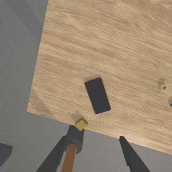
Input: Estimate how far from the lens point [36, 16] is. Answer in centimeters.
Output: 108.3 centimetres.
Input: the camera and the block at pixel [81, 124] more than 20 centimetres apart?
Output: Yes.
Input: what depth is the nut at pixel [165, 88] at
Answer in centimeters.
Output: 37.7 centimetres.
